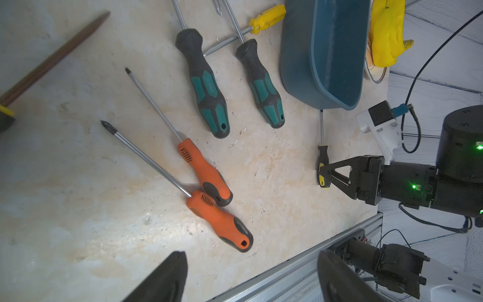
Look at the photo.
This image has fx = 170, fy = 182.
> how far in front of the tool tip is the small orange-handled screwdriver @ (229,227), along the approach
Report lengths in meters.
around 0.078 m
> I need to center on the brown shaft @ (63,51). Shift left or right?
left
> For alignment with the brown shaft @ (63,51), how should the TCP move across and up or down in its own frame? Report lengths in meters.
left 0.134 m, up 0.098 m
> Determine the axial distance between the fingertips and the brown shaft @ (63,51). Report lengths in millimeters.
around 81 mm
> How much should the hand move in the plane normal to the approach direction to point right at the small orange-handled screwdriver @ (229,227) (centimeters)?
left 2.0 cm, down 6.4 cm
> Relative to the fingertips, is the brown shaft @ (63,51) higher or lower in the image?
higher
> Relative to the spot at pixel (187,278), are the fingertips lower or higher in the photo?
higher
